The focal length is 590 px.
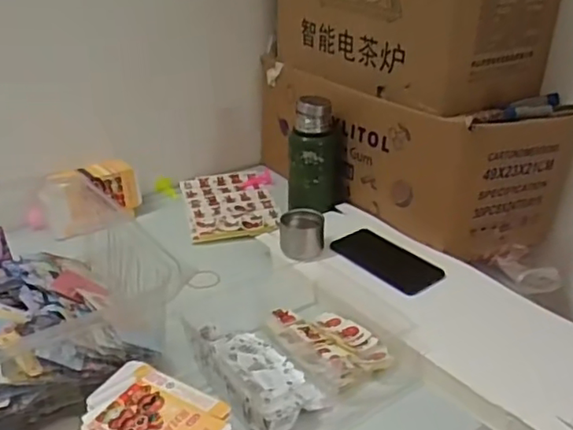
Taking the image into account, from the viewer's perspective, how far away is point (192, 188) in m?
1.115

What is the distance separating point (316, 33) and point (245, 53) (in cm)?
28.0

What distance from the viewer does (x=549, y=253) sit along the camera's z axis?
98.5 centimetres

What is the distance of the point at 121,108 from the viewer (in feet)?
3.986

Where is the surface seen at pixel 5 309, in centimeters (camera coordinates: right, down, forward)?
(-31.1, 10.5, 65.6)

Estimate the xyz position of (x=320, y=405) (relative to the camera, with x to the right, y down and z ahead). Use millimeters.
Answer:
(36, 198, 617)

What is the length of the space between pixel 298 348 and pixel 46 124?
751 millimetres

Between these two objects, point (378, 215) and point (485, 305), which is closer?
point (485, 305)

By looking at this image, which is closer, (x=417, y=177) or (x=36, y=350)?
(x=36, y=350)

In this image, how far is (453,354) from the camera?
2.098 feet

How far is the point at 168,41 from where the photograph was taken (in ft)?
4.001

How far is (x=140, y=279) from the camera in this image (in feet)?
2.279

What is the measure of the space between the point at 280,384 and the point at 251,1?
840 mm

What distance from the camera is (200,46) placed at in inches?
48.29

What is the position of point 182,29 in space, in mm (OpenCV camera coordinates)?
(-213, -381, 1218)

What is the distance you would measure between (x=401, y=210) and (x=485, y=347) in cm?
28.9

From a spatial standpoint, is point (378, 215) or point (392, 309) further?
point (378, 215)

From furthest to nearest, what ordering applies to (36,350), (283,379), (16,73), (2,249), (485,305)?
(16,73), (2,249), (485,305), (283,379), (36,350)

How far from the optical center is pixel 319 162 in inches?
36.74

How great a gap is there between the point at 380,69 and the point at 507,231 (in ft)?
1.045

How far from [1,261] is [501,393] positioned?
63.0cm

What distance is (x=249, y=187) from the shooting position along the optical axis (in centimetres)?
112.2

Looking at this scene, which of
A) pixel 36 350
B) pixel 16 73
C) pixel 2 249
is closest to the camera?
pixel 36 350
